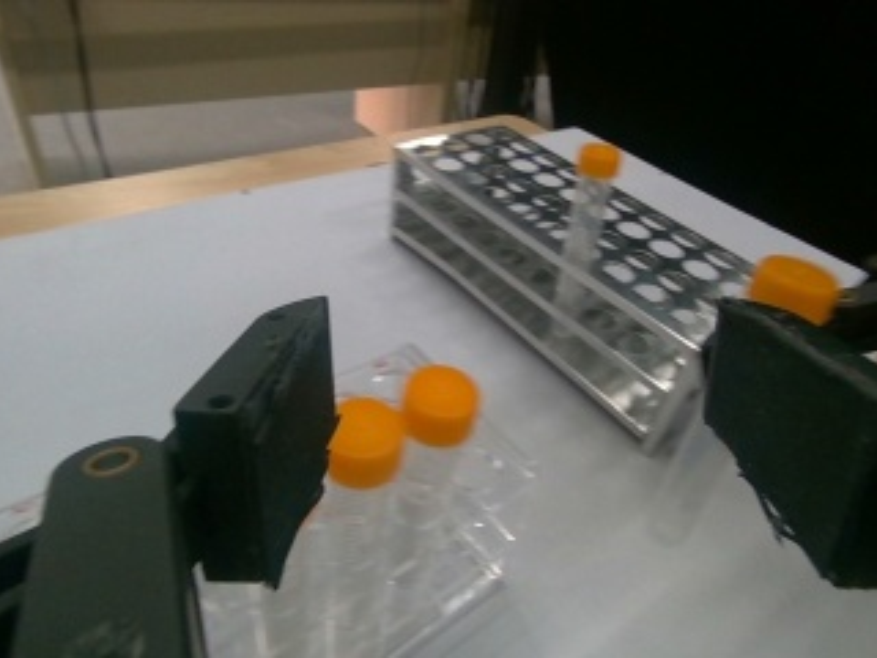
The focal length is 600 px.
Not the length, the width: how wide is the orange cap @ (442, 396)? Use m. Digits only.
0.019
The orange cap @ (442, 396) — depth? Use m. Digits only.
0.155
